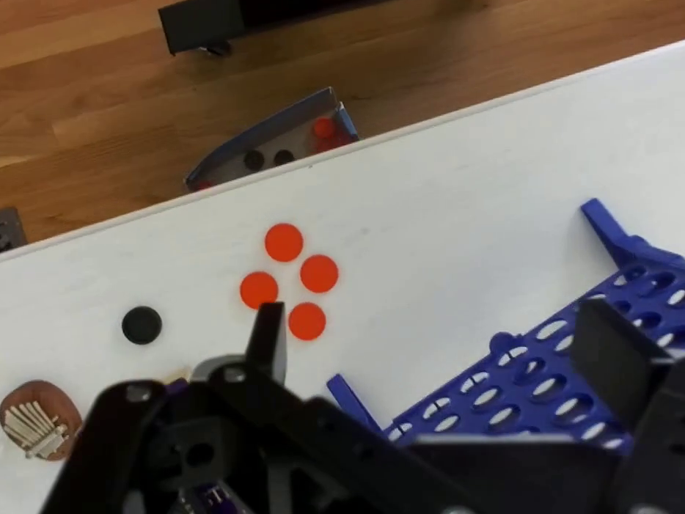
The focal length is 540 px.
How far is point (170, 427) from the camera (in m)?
0.11
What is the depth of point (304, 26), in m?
1.02
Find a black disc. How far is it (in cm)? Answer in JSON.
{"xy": [141, 324], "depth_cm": 45.4}
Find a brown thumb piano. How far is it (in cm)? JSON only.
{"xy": [39, 419], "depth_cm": 44.7}
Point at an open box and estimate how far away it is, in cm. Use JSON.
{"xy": [264, 133], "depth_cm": 83.4}
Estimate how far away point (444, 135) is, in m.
0.44
